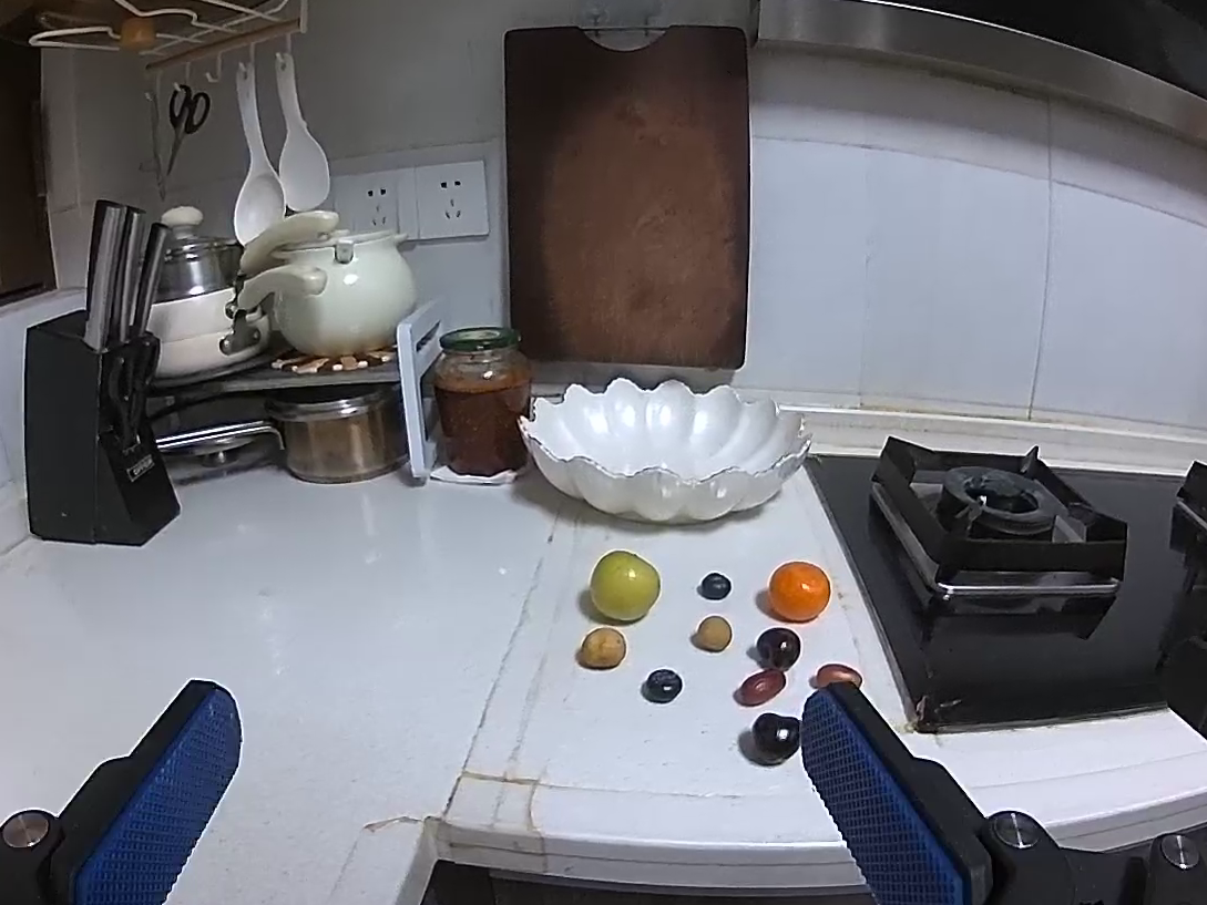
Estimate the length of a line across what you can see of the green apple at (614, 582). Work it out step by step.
Physical span ~ 4.6 cm
Opposite edges: (592, 571), (654, 602)
Span in pixels = sqrt((654 - 592)**2 + (602 - 571)**2) = 69 px
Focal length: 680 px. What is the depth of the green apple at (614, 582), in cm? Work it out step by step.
Distance from the camera = focal length * physical span / span in pixels = 680 * 4.6 / 69 = 45.3 cm
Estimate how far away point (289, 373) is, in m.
0.662
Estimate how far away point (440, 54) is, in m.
0.670
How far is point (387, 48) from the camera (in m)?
0.675
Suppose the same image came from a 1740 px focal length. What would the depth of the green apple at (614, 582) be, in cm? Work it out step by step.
Distance from the camera = focal length * physical span / span in pixels = 1740 * 4.6 / 69 = 116.0 cm
